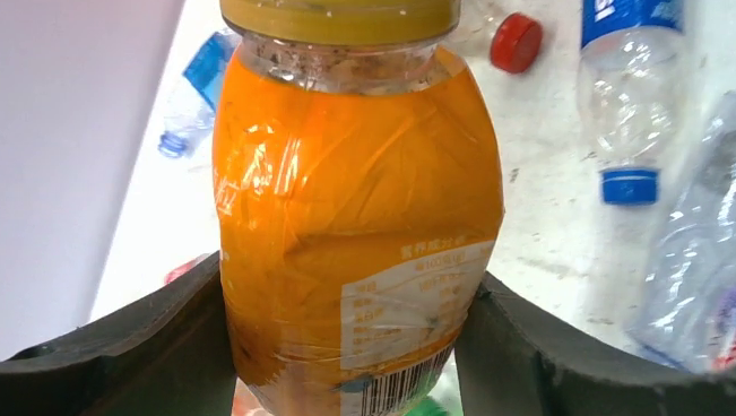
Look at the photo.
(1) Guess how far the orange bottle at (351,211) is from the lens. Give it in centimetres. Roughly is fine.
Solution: 8 cm.
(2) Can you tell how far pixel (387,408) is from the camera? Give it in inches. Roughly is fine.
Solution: 4 in.
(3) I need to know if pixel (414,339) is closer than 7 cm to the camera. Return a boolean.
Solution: False
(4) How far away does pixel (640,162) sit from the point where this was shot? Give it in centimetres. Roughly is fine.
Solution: 29 cm.
